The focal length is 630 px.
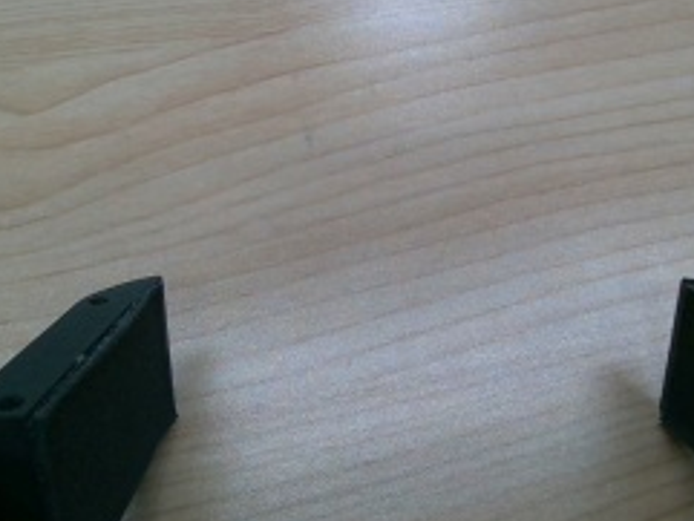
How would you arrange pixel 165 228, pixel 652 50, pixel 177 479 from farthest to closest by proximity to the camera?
pixel 652 50 > pixel 165 228 > pixel 177 479

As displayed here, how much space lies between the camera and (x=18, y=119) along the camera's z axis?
0.134m

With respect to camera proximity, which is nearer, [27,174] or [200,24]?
[27,174]

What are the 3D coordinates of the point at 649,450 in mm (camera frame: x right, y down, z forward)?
(49, 31, 99)

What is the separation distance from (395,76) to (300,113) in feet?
0.076

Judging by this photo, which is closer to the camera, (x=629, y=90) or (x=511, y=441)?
(x=511, y=441)

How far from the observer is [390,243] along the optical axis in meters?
0.118

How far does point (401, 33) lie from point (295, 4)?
2.7 centimetres

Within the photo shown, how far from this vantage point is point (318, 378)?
10.6 cm

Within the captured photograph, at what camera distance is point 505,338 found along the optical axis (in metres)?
0.108

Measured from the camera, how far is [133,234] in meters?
0.120

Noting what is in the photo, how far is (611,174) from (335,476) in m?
0.080

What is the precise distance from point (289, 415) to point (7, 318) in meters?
0.054

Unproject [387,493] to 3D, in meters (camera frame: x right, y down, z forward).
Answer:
(0.006, 0.036, 0.096)

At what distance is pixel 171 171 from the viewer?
5.00 inches

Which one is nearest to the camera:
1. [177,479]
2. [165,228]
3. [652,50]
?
[177,479]

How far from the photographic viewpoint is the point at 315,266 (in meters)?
0.116

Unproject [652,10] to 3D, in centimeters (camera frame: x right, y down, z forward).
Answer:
(7.3, -6.0, 14.8)

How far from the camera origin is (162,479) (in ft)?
0.323

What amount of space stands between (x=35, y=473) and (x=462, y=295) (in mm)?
74

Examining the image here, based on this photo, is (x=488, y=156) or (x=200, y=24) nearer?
(x=488, y=156)

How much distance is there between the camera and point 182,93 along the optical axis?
0.449 feet

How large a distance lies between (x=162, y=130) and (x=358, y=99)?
0.042 metres
